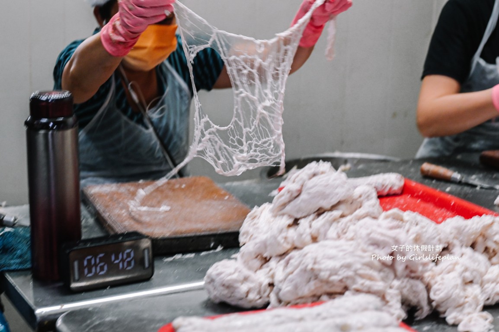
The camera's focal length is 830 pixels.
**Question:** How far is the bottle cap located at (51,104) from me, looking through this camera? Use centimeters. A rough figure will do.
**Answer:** Approx. 112 centimeters

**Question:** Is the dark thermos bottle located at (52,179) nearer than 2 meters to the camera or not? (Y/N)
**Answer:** Y

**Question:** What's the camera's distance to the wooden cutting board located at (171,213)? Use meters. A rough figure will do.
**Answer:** Approx. 1.34 meters

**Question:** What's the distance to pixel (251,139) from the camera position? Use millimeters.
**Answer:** Approx. 1284 millimeters

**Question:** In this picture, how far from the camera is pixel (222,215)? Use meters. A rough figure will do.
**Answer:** Approx. 1.34 meters

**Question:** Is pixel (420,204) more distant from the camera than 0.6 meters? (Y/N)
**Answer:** Y

